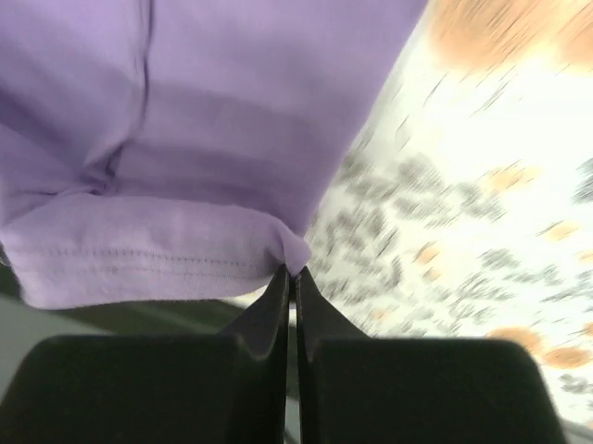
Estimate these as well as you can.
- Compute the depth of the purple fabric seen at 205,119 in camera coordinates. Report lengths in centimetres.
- roughly 17 centimetres
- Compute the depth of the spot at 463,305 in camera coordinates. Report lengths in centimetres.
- roughly 24 centimetres
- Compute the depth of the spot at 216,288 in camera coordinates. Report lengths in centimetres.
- roughly 17 centimetres
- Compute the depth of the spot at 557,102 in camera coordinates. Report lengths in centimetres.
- roughly 15 centimetres
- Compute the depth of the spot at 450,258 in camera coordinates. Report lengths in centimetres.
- roughly 22 centimetres
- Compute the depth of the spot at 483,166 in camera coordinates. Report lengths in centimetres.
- roughly 18 centimetres
